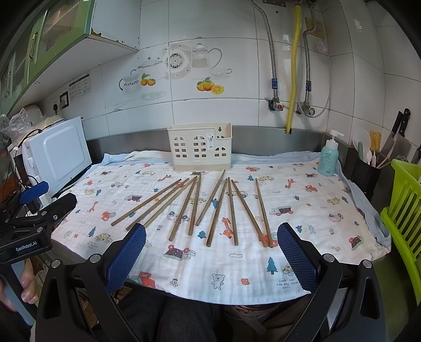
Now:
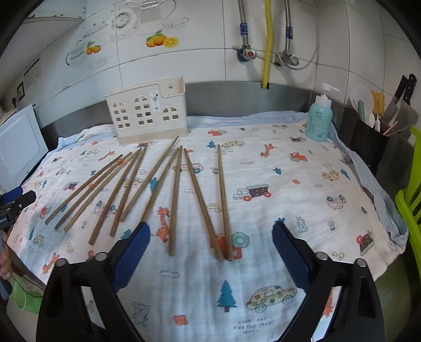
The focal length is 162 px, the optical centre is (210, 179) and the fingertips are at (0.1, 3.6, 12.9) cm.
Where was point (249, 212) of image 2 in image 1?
[280, 222]
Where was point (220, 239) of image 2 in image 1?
[264, 236]
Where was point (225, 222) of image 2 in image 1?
[267, 226]
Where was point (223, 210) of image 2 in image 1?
[265, 220]
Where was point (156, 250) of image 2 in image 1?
[225, 242]
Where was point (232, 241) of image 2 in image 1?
[272, 237]
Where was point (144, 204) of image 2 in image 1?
[211, 215]
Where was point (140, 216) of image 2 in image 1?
[210, 223]
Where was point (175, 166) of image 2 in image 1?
[228, 192]
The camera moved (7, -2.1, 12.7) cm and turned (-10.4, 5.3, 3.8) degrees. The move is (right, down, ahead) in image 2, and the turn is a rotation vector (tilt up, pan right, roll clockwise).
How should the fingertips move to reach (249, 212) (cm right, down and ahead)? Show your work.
Same point in image 1: (280, 222)
Lens distortion: too large to triangulate
Estimated depth ≈ 20.5 cm
Right of the camera ≈ 5.2 cm
Down from the camera ≈ 4.4 cm
Offset = (right, down, depth) - fingertips = (5.2, 4.4, 20.5) - (0.1, 3.6, 12.9) = (5.1, 0.8, 7.6) cm
Between the fingers? no
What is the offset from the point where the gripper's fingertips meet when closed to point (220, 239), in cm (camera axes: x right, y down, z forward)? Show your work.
Same point in image 1: (264, 236)
Lens distortion: too large to triangulate
Estimated depth ≈ 17.9 cm
Right of the camera ≈ 1.2 cm
Down from the camera ≈ 7.0 cm
Offset = (right, down, depth) - fingertips = (1.2, 7.0, 17.9) - (0.1, 3.6, 12.9) = (1.1, 3.4, 5.0) cm
Between the fingers? no
